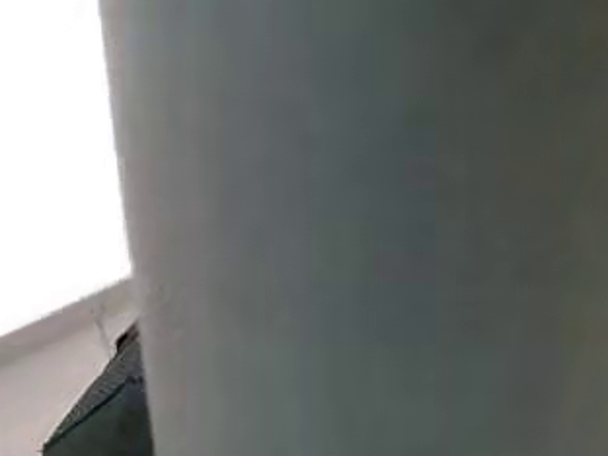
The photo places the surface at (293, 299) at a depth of 5.0 cm.
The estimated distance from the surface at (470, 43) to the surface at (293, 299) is 1.9 cm.
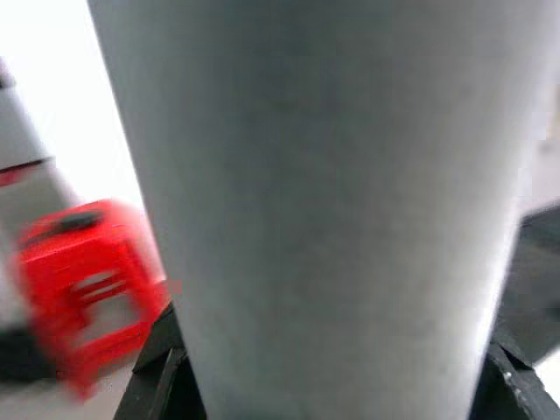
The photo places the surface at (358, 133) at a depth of 3.9 cm.
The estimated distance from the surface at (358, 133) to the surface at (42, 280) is 105.0 cm.
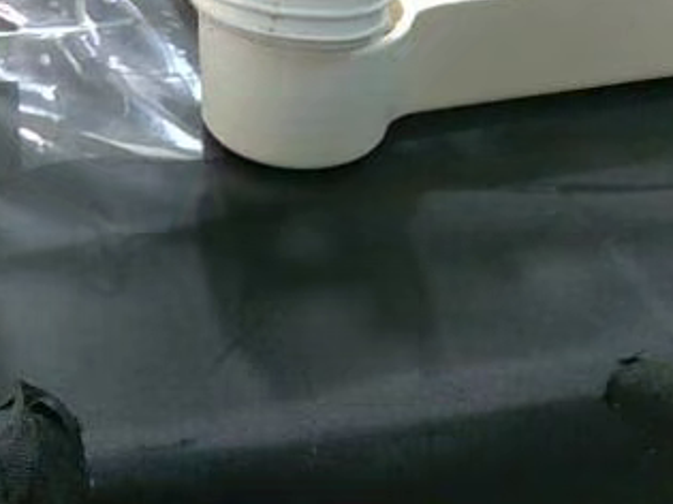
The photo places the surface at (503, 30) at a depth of 25.9 cm.
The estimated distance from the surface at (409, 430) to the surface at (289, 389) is 2.9 cm.
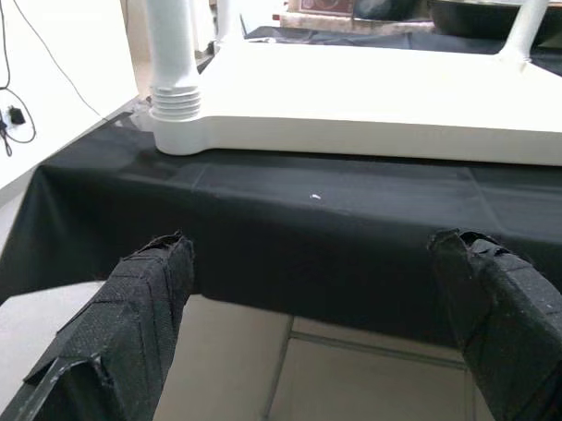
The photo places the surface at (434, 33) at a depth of 93.3 cm.
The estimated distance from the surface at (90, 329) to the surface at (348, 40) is 84.1 cm.
